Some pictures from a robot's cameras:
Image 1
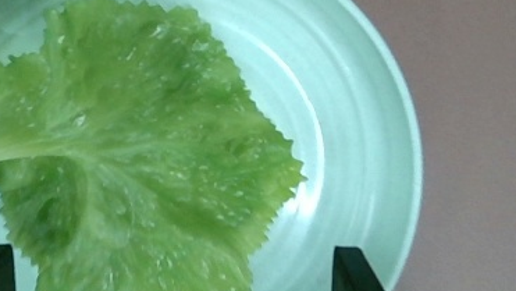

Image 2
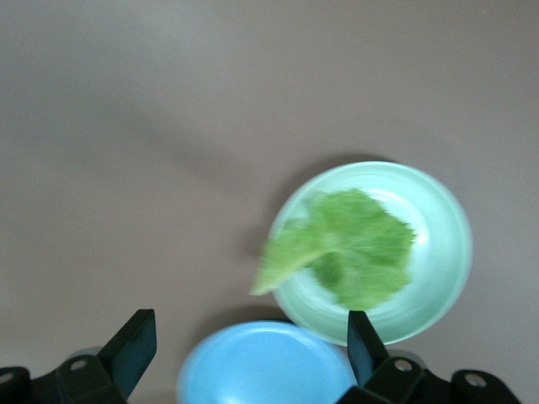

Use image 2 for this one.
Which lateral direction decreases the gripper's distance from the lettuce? right
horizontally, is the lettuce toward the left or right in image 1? left
